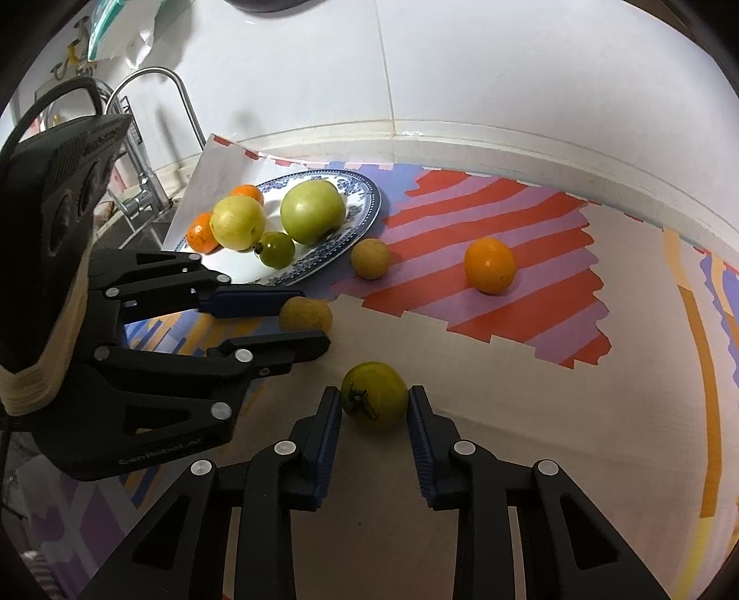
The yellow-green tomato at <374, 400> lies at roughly 10.4 centimetres from the camera.
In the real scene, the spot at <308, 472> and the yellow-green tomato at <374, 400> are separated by 4.1 centimetres, point to point.
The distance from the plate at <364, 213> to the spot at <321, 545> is 21.9 centimetres.
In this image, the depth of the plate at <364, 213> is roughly 21.6 centimetres.
